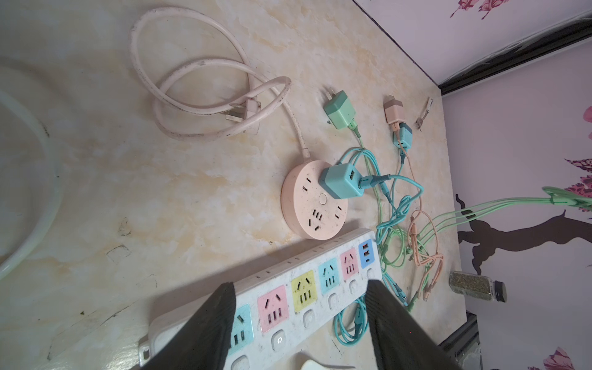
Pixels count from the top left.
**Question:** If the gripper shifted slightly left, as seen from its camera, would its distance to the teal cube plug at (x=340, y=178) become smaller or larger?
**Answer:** larger

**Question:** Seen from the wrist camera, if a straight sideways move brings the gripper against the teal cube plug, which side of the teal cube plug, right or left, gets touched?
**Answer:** left

